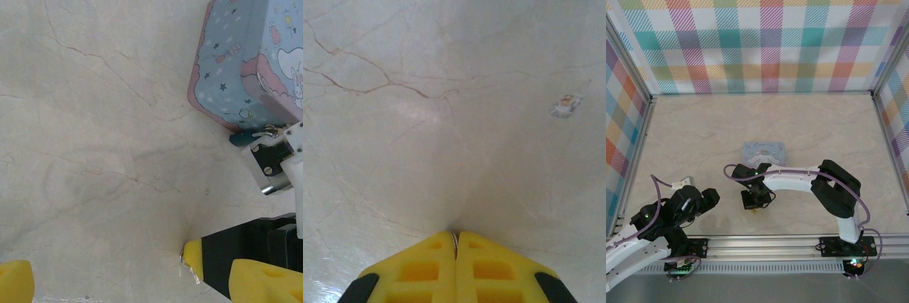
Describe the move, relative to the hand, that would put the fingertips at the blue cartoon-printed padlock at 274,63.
116 millimetres to the right, 53 millimetres up and 166 millimetres forward to reach the blue cartoon-printed padlock at 274,63.

